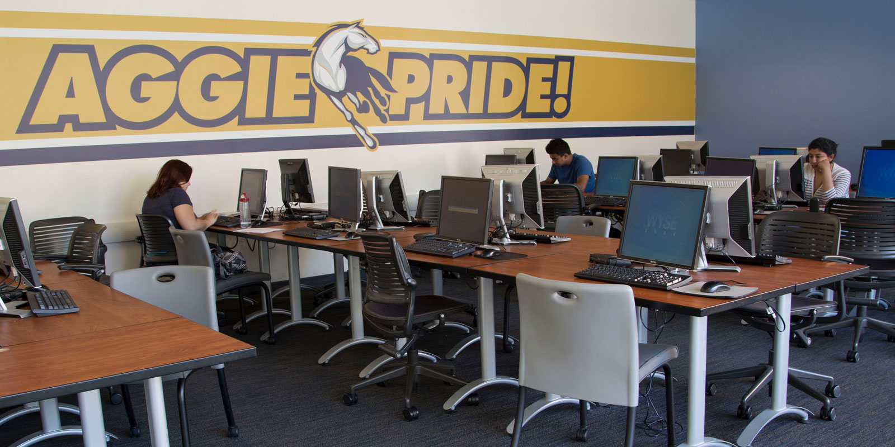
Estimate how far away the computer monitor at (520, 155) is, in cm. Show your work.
Edge pixels: (503, 152), (534, 152)
True size ~ 34.8 cm
Apparent size = 534 - 503 = 31 px
Focal length ~ 680 px
Distance from the camera = focal length * true size / apparent size = 680 * 34.8 / 31 = 763.4 cm
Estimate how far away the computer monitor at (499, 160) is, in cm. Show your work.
Edge pixels: (485, 159), (517, 159)
True size ~ 34.6 cm
Apparent size = 517 - 485 = 32 px
Distance from the camera = focal length * true size / apparent size = 680 * 34.6 / 32 = 735.2 cm
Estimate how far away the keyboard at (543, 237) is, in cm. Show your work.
Edge pixels: (509, 234), (570, 240)
True size ~ 36.6 cm
Apparent size = sqrt((570 - 509)**2 + (240 - 234)**2) = 61 px
Distance from the camera = focal length * true size / apparent size = 680 * 36.6 / 61 = 408.0 cm
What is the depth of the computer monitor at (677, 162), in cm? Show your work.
Edge pixels: (660, 154), (692, 154)
True size ~ 35.3 cm
Apparent size = 692 - 660 = 32 px
Distance from the camera = focal length * true size / apparent size = 680 * 35.3 / 32 = 750.1 cm
